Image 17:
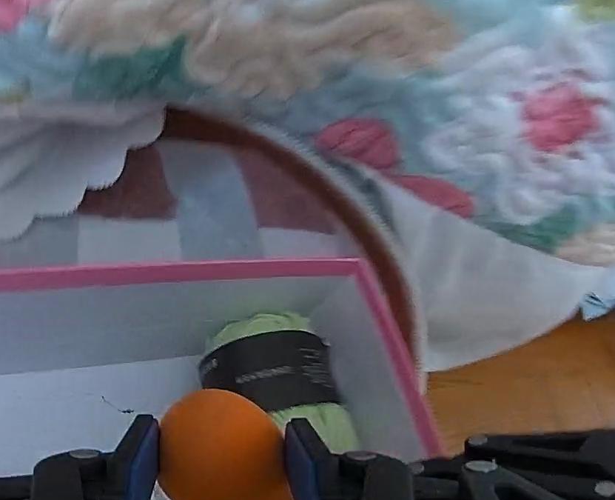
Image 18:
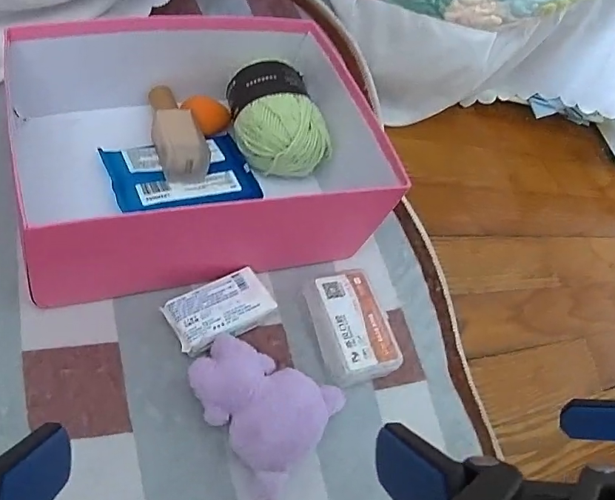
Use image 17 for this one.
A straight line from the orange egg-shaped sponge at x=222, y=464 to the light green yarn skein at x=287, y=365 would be 153 mm long.
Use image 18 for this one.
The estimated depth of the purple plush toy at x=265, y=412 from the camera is 364 mm.
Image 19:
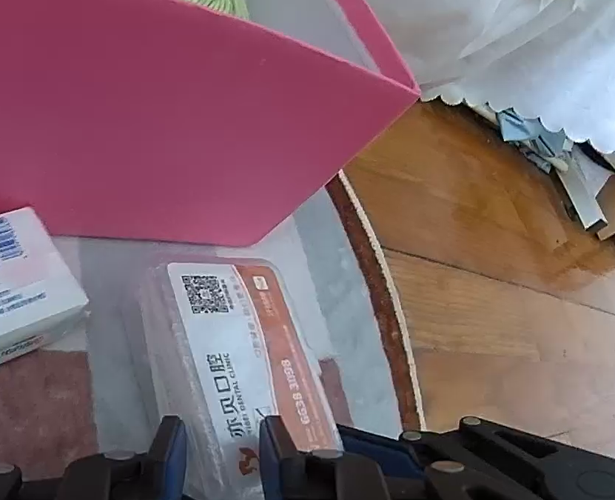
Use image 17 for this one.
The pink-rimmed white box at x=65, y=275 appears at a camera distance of 218 mm.
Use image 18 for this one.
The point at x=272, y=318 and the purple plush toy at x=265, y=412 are 99 mm apart.
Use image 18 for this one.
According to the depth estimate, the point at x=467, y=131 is 712 mm from the camera.
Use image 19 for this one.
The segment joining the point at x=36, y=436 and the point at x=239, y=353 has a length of 72 mm.
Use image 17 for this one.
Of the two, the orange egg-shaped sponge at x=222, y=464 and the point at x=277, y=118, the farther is the point at x=277, y=118.
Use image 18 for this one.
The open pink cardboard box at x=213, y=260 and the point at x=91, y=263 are 97 mm apart.
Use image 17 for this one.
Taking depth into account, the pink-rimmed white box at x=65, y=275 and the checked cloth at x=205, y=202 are 161 mm apart.
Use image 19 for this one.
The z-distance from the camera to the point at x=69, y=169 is 164 mm.
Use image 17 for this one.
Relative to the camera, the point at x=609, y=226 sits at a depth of 313 mm.
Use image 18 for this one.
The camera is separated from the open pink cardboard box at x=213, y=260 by 412 mm.
